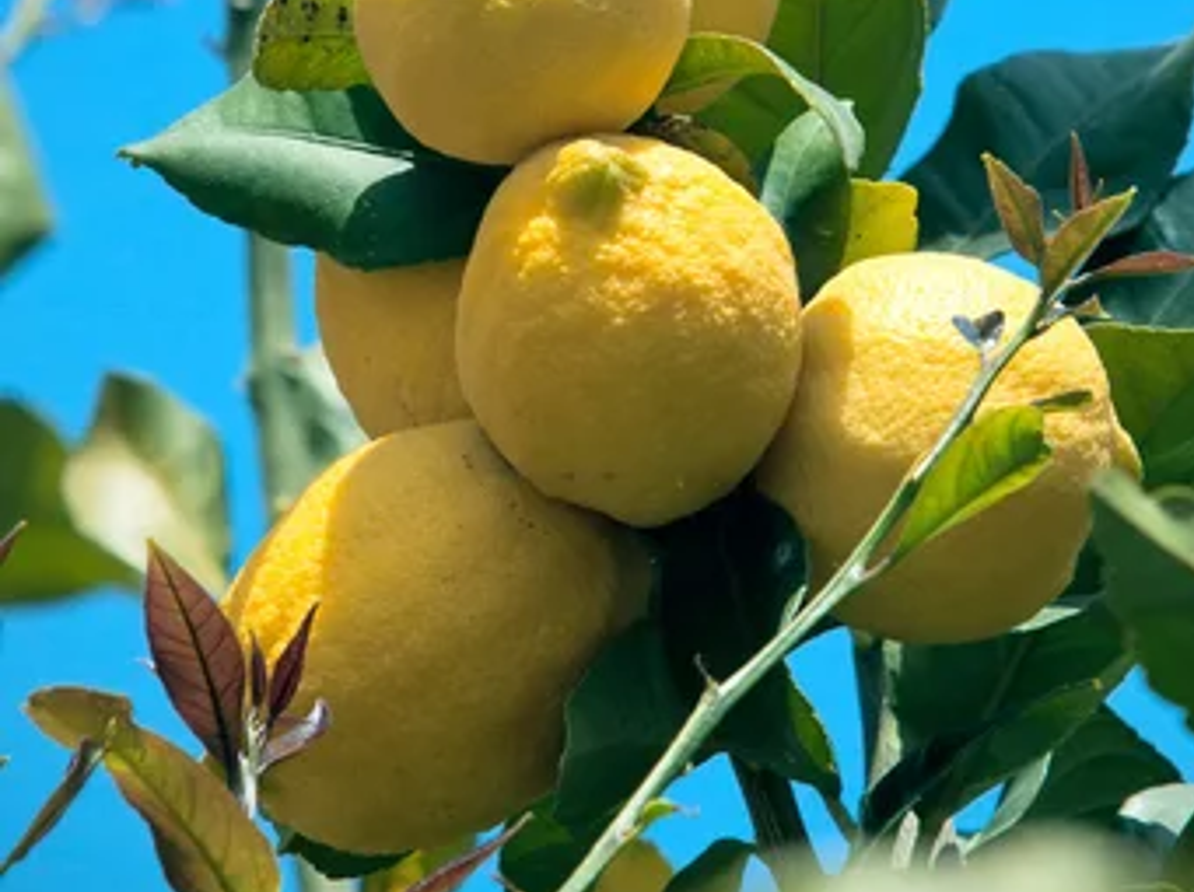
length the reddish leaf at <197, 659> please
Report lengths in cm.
3.9
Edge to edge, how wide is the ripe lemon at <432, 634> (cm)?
7.0
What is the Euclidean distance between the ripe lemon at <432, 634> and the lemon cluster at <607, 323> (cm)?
5.9
